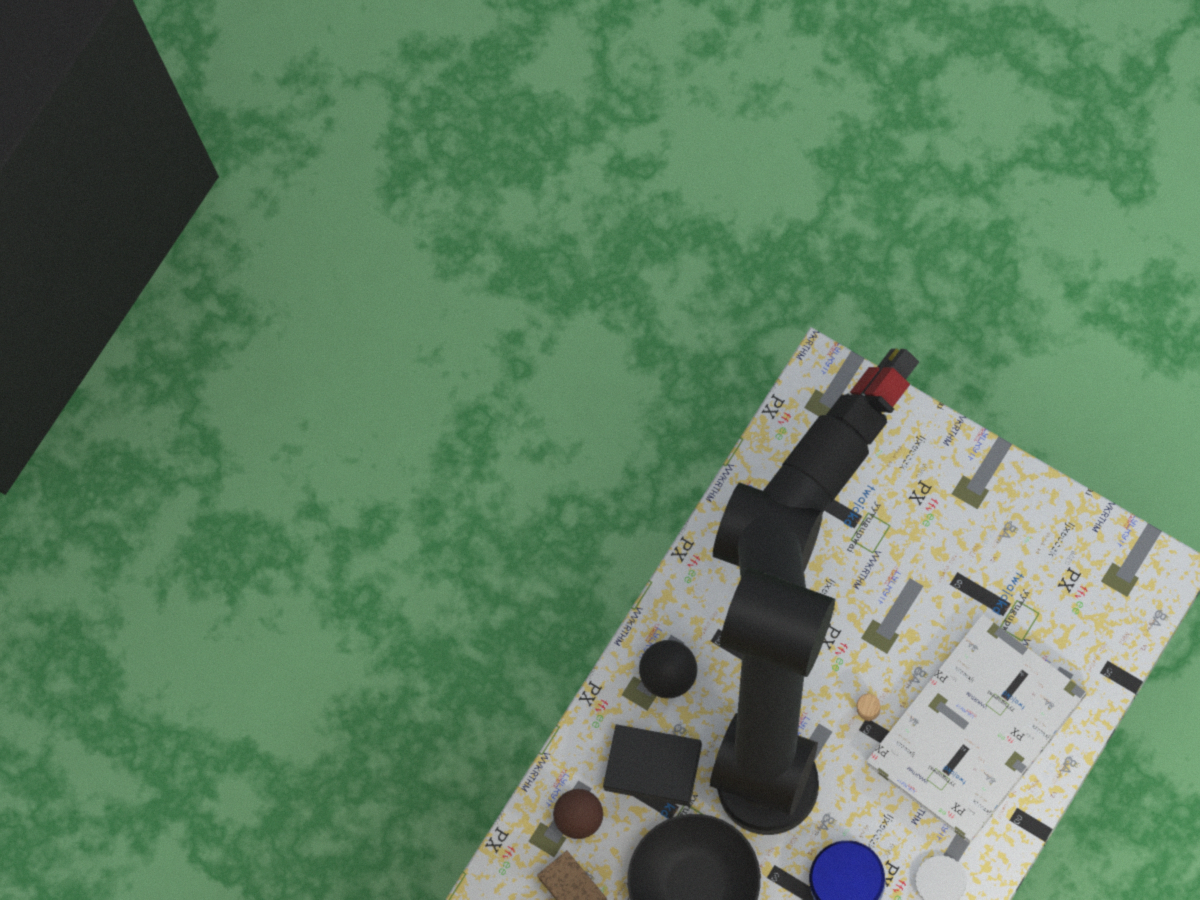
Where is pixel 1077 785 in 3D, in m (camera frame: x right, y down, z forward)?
(0.538, 0.378, 5.292)

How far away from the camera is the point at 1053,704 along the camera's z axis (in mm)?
5294

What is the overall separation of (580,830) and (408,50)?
4.655 ft

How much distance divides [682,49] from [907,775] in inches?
53.08

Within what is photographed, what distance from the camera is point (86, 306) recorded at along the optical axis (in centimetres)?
605.5

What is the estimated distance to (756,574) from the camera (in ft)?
15.894

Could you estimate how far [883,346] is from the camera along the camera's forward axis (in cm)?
613.5

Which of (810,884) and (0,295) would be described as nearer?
(810,884)

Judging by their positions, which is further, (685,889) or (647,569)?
(647,569)

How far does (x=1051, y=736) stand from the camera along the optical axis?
528.6cm

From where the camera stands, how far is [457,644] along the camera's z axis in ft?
19.931

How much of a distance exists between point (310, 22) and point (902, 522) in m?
1.353

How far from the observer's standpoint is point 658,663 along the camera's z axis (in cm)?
529.6

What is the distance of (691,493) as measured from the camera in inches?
240.30

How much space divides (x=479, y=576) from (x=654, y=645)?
0.812m

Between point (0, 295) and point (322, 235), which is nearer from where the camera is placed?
point (0, 295)

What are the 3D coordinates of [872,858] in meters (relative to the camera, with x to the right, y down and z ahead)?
(0.305, 0.457, 5.252)
